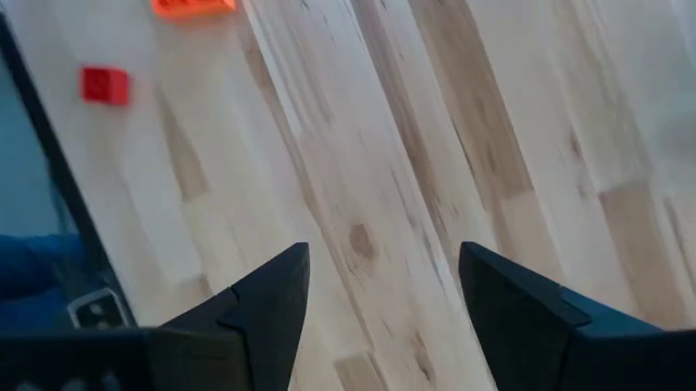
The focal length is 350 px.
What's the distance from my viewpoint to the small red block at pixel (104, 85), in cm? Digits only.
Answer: 31.1
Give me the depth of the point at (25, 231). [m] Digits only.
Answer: 0.362
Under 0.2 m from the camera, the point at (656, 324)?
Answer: no
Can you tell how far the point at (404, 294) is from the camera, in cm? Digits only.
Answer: 31.7
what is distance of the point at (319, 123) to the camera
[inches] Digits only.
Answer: 12.3
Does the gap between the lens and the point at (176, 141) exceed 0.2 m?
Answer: yes
